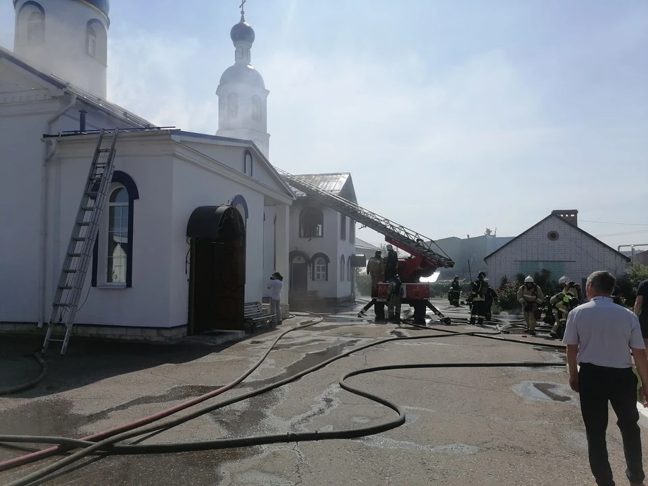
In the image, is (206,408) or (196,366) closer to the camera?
(206,408)

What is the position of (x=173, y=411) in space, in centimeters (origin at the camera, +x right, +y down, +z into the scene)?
(-164, 184, 556)

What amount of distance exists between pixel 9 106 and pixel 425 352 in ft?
35.7

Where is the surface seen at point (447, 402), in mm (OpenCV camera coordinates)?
(1586, 2044, 6520)

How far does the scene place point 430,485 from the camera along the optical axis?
13.1 ft

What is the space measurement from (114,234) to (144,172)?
1612 millimetres

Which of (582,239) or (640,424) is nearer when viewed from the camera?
(640,424)

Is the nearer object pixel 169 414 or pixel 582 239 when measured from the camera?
pixel 169 414

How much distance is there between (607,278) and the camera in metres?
4.03

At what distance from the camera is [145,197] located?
11.0 meters

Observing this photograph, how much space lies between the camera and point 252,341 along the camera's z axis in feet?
38.0

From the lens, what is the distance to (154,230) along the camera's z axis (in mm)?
10883

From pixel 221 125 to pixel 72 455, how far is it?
33.7 metres

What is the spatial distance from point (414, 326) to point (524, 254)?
1452 cm

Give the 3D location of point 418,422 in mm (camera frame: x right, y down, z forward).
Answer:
(1043, 1985, 5641)

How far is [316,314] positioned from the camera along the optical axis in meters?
18.8

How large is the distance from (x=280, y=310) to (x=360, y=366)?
23.4 ft

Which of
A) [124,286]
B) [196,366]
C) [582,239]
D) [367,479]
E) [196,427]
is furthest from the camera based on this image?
[582,239]

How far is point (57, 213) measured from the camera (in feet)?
37.5

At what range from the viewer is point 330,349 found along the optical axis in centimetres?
1053

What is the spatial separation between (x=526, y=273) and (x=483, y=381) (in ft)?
68.9

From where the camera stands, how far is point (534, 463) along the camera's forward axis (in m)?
4.50

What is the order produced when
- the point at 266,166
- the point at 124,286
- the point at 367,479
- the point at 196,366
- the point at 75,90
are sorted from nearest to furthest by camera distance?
the point at 367,479 < the point at 196,366 < the point at 124,286 < the point at 75,90 < the point at 266,166
